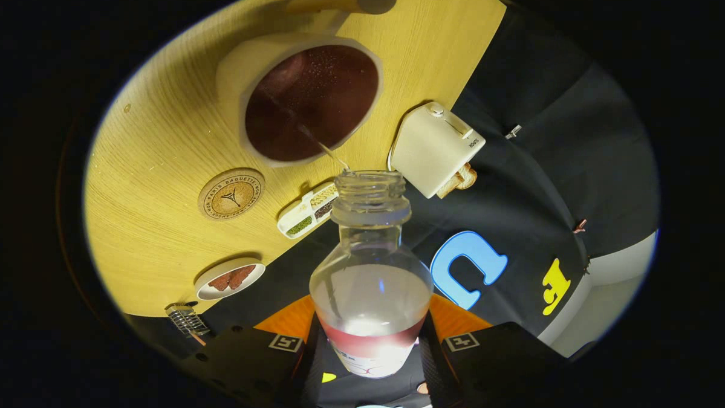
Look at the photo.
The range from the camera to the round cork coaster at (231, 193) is 7.9 inches.
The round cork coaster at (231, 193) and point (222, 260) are 6.2 inches apart.
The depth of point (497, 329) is 2.3 inches.
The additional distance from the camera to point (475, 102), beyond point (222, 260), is 20.5 inches.
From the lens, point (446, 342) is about 2.4 inches away.
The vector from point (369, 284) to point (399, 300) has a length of 0.6 inches.
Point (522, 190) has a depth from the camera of 28.0 inches.
